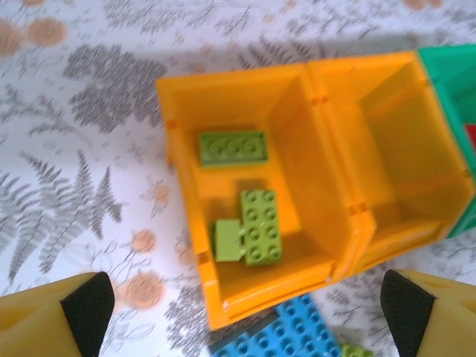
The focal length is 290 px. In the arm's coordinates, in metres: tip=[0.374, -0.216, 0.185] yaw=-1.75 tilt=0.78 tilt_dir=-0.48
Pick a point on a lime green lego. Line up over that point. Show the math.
Lime green lego: pixel (232, 148)
Spot straight below the gripper: (204, 276)
Error right in the picture: about 0.033 m
Error up in the picture: about 0.111 m
Picture right, in the arm's axes = (cos(yaw), sin(yaw)) = (cos(-1.75), sin(-1.75)) = (-0.178, -0.984)
Picture up, in the arm's axes = (-sin(yaw), cos(yaw)) = (0.984, -0.178)
Move = error right * picture right + error up * picture up = 0.033 * (-0.178, -0.984) + 0.111 * (0.984, -0.178) = (0.103, -0.052) m
Target = tip + move = (0.374, -0.216) + (0.103, -0.052) = (0.477, -0.268) m
Distance to move = sqrt(0.103^2 + (-0.052)^2) = 0.115 m
Lined up before moving (within 0.02 m)? 0.115 >= 0.02, so no
